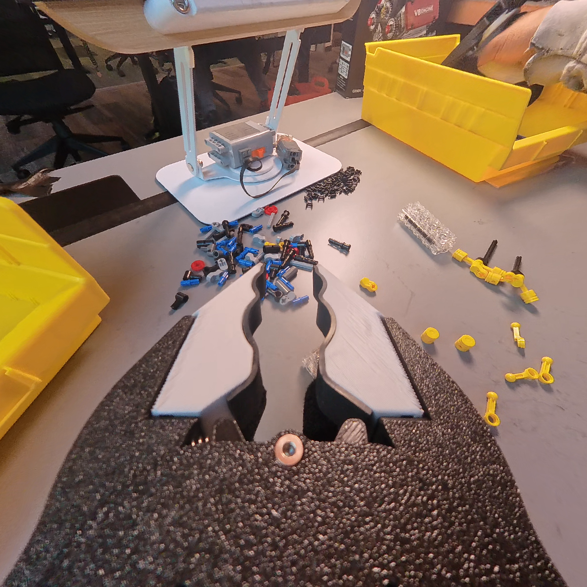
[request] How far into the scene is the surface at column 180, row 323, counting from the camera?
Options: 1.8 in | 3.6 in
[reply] 3.6 in
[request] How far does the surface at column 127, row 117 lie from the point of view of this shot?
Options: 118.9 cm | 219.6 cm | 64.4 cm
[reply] 219.6 cm
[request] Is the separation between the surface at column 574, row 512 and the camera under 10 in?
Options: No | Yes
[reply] Yes
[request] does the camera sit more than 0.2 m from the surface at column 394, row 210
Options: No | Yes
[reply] Yes
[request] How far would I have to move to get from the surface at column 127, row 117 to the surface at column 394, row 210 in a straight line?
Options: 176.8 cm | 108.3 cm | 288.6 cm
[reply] 288.6 cm
